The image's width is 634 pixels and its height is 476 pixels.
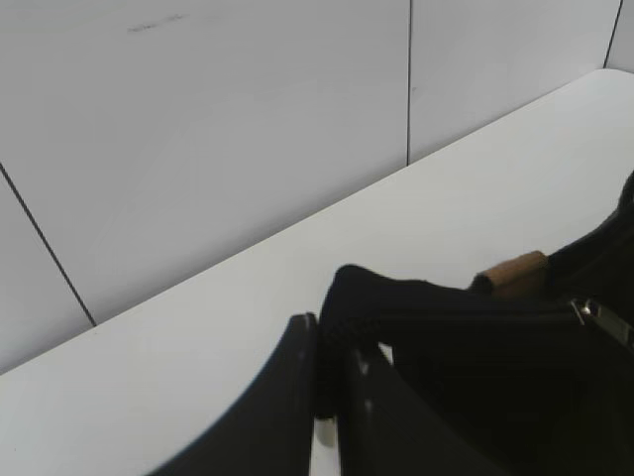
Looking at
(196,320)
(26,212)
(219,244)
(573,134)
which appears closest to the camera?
(26,212)

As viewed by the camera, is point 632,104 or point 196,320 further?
point 632,104

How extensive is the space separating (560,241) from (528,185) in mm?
90

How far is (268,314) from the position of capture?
0.422 metres

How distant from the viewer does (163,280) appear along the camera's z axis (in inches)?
18.52

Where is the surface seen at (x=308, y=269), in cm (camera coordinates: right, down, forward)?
(-0.8, 4.5, 46.1)

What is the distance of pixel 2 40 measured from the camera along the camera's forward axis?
308mm

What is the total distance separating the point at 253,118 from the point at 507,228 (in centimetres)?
26.5

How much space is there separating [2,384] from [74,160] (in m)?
0.191

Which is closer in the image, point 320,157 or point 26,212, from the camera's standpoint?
point 26,212

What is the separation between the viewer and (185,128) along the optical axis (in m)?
0.408

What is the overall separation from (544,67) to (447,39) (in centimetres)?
20.7

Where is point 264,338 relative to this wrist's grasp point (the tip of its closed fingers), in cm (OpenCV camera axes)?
(-4.6, 6.5, 28.3)

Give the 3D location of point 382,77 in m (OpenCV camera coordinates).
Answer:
(0.068, -0.148, 0.505)

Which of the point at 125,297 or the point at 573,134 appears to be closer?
the point at 125,297

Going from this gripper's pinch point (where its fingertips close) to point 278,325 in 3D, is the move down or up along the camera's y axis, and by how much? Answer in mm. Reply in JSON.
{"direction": "down", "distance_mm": 56}

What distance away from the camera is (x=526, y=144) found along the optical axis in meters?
0.590

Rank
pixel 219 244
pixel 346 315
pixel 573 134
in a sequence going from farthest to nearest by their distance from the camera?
pixel 573 134
pixel 219 244
pixel 346 315

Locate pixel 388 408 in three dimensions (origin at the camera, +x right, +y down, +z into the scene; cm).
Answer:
(1.1, 3.0, 7.8)

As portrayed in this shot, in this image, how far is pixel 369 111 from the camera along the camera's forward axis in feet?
1.698

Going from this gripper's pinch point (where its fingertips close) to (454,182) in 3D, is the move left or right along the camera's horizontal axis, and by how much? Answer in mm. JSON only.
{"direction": "right", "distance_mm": 150}

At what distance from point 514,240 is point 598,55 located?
429mm

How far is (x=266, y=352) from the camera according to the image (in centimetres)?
39.3

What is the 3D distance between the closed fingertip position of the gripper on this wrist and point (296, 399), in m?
0.040

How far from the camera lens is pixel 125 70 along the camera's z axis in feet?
1.178

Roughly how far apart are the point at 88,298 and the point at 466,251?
34.5cm

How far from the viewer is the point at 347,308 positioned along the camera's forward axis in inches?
4.49
